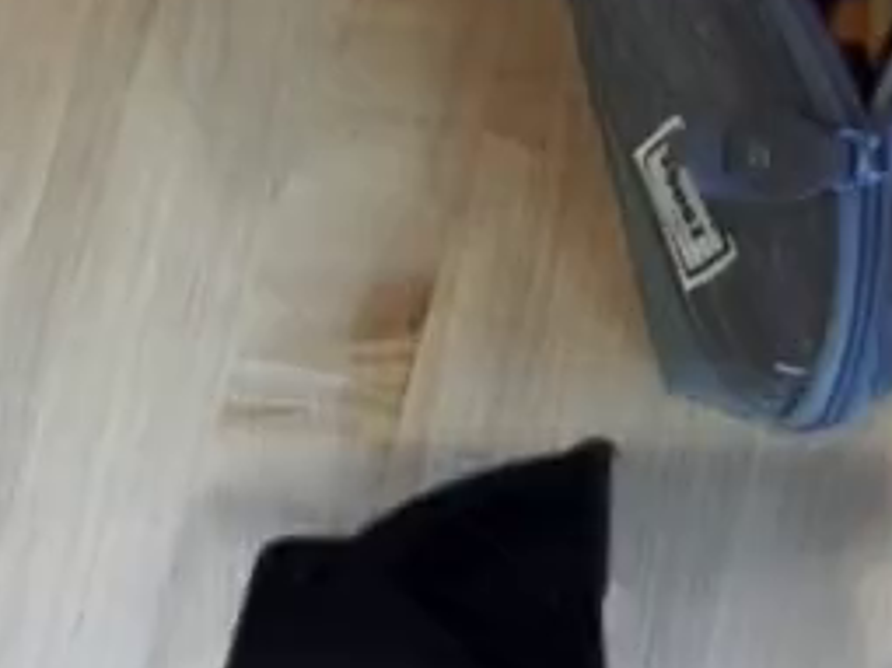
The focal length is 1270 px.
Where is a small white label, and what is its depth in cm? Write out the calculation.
Pixel: (704, 250)
Edges: (653, 133), (713, 278)
Size in pixels = √((713 - 653)² + (278 - 133)²) = 157 px
Real size ≈ 3.8 cm
Distance from the camera = focal length · real size / size in pixels = 1270 · 3.8 / 157 = 30.7 cm
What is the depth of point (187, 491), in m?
0.33
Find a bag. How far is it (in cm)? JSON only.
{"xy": [795, 169], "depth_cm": 25.9}
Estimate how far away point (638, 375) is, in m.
0.34
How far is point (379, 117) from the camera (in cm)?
34.4
